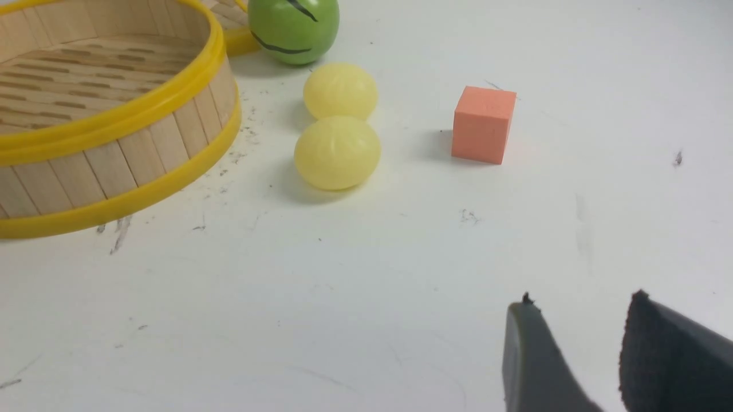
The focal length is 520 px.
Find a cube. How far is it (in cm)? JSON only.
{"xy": [482, 119], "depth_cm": 33.4}
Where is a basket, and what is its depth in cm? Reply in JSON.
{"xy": [121, 113], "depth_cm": 29.3}
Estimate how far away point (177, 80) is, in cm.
31.6
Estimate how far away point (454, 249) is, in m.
0.30
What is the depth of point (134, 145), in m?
0.31
